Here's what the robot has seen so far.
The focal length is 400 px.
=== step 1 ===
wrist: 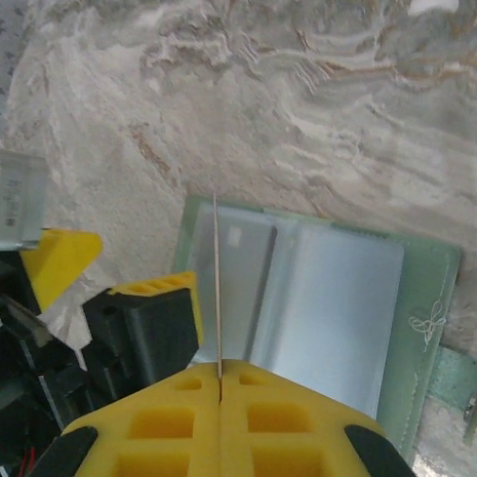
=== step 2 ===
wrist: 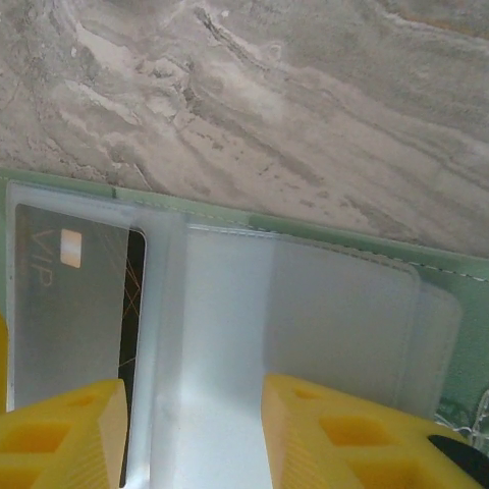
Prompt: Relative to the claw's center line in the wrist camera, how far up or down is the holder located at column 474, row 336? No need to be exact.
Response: up by 2 cm

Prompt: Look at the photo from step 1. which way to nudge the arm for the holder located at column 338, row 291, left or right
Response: right

